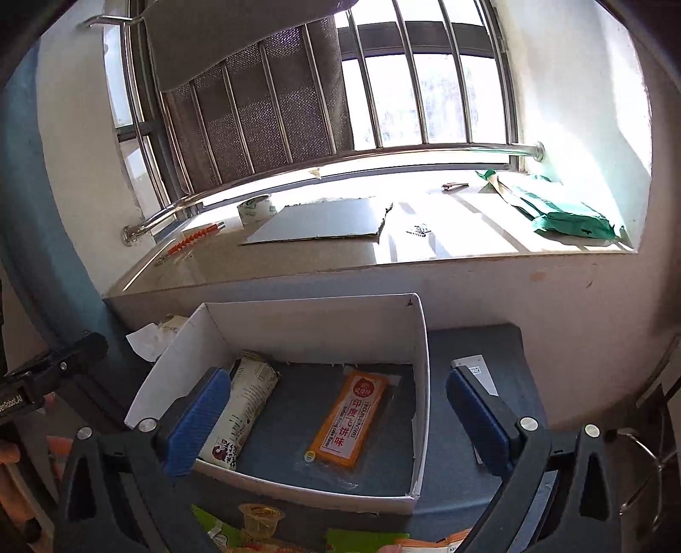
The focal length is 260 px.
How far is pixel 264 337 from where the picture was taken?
1.152 ft

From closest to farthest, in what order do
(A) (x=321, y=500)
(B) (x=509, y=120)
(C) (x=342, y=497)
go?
(C) (x=342, y=497), (A) (x=321, y=500), (B) (x=509, y=120)

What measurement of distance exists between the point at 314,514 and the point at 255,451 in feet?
0.356

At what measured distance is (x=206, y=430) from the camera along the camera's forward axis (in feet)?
0.263

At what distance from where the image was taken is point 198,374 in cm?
31.5

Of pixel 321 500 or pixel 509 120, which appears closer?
pixel 321 500

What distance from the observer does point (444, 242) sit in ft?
1.142

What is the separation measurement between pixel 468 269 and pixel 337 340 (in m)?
0.195

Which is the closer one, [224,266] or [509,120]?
[224,266]

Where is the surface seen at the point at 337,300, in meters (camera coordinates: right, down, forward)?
(0.002, 0.007, 0.290)

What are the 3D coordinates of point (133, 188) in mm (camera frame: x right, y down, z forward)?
(-654, -341, 607)

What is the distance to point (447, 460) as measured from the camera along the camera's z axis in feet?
0.719

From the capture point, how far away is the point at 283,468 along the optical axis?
244 millimetres

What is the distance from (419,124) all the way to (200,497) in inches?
34.08

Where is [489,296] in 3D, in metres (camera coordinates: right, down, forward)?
(0.219, 0.004, 0.328)

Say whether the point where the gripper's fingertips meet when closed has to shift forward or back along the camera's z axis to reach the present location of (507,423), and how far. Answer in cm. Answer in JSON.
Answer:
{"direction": "back", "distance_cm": 6.6}

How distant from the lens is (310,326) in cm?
32.0

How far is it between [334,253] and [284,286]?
88 mm

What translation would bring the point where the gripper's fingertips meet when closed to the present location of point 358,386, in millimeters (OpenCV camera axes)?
(27, 79, 182)

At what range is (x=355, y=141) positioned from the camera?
637 millimetres

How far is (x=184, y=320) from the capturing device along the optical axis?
0.388 metres

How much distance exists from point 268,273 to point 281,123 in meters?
0.508

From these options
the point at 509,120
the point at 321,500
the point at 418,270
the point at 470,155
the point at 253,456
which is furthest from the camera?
the point at 470,155

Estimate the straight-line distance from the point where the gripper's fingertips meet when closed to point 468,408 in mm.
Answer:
68

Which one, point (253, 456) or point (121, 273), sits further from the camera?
point (121, 273)

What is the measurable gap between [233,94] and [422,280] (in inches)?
28.73

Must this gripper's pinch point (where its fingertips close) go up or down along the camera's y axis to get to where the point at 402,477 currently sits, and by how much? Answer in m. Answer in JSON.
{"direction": "down", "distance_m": 0.154}
